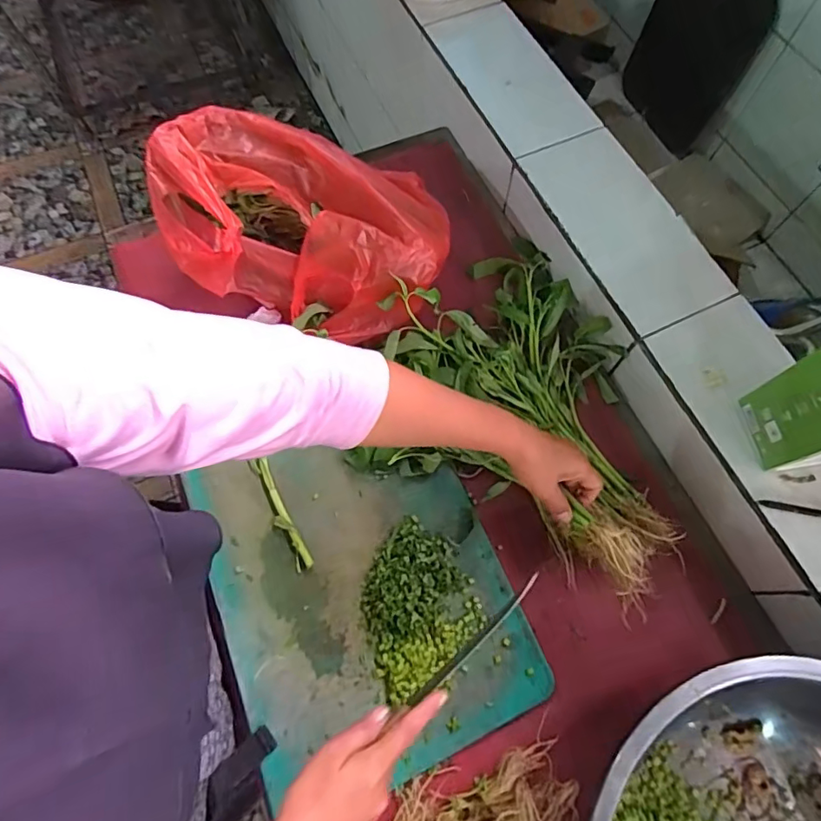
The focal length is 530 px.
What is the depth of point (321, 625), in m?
0.560
